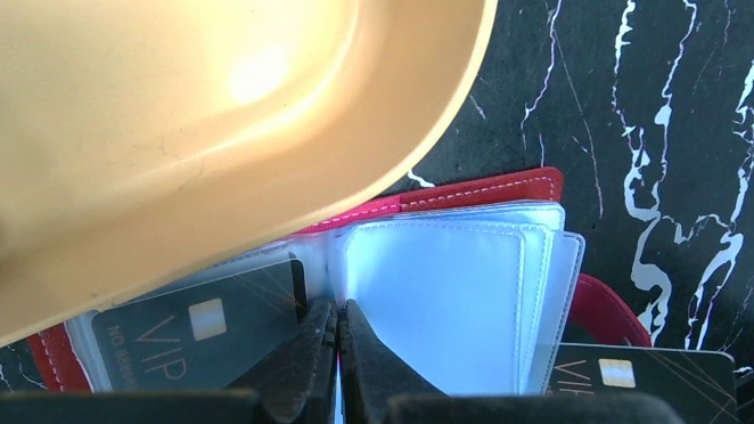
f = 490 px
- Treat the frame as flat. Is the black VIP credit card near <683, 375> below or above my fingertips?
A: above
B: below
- B: below
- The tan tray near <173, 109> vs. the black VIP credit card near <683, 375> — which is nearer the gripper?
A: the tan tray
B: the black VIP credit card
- A: the tan tray
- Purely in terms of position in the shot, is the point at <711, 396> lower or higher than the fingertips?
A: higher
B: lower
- B: lower
